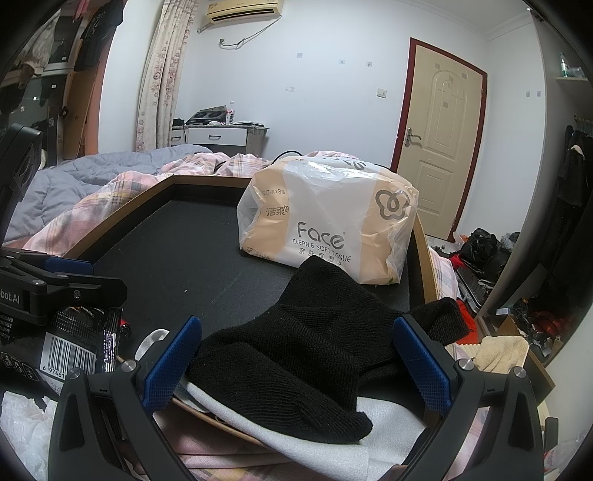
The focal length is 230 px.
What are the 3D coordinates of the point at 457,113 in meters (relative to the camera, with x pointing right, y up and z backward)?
(1.525, 1.284, -1.418)

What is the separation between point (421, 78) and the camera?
1.350m

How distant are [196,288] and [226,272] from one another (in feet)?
0.088

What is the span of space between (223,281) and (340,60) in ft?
7.043

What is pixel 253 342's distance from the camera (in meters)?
0.096

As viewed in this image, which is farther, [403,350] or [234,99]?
[234,99]

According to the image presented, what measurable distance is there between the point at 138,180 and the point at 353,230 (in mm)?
277

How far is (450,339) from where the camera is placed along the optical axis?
8.9cm

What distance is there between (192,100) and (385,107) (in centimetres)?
183.4

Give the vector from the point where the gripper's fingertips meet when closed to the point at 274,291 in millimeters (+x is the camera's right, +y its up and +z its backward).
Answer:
(-16, 7, -31)

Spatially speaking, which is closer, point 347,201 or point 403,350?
point 403,350

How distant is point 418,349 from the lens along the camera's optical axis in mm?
75

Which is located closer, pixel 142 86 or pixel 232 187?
pixel 232 187

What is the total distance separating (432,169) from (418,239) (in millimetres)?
2120

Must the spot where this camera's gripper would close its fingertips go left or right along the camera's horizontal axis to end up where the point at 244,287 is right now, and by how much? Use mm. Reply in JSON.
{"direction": "left", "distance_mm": 38}

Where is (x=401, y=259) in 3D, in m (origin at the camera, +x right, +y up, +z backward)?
(0.079, -0.008, -0.154)

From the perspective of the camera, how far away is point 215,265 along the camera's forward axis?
179 mm

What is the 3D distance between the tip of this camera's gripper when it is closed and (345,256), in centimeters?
5.4

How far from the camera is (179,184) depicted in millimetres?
283

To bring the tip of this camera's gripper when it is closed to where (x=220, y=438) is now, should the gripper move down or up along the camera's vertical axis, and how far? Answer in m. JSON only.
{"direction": "down", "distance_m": 0.050}

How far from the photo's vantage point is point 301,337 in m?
0.097

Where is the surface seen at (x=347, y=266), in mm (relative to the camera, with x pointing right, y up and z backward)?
(37, -12, -156)

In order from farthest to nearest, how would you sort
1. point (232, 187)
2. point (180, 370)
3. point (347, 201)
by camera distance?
point (232, 187) → point (347, 201) → point (180, 370)

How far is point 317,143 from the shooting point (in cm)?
185.9

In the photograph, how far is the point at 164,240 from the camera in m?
0.206

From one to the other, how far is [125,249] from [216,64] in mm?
2309

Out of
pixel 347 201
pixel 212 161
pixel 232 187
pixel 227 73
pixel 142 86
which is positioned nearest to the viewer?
pixel 347 201
